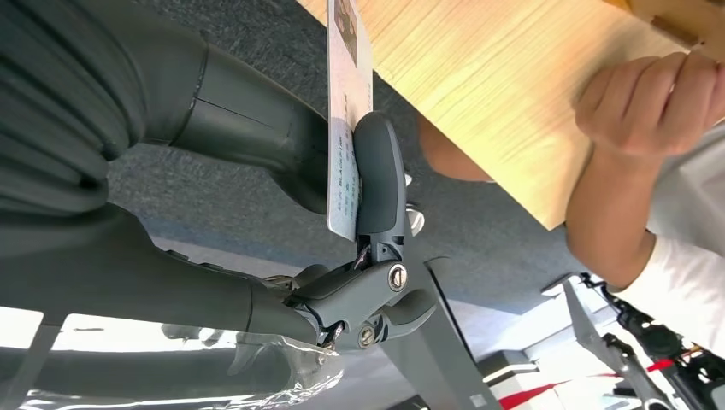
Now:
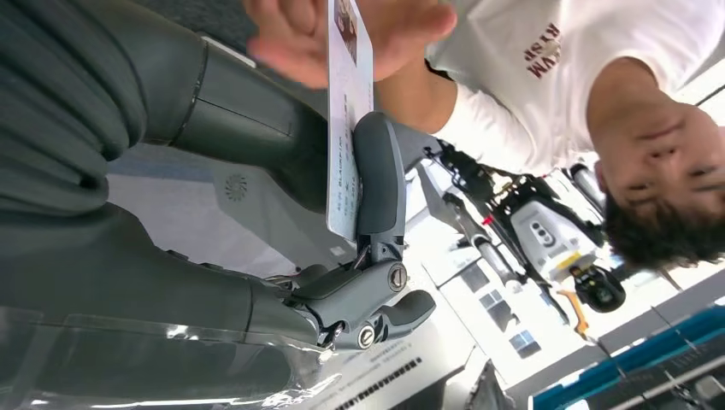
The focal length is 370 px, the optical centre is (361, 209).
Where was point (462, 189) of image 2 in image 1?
[633, 333]
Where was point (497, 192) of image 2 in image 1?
[686, 348]
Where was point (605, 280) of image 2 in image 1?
out of view
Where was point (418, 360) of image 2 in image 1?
out of view
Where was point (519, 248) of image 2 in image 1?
out of view
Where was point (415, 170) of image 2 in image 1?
[561, 286]
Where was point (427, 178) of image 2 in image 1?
[574, 297]
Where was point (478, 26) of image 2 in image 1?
[701, 189]
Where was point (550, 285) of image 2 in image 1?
out of view
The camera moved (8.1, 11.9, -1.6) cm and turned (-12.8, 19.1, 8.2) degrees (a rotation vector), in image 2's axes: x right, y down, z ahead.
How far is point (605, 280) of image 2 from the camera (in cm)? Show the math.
Same point in image 1: out of view, so can't triangulate
Depth by eye: about 172.8 cm
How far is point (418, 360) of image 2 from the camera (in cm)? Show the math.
Same point in image 1: out of view, so can't triangulate
Depth by eye: about 452.0 cm
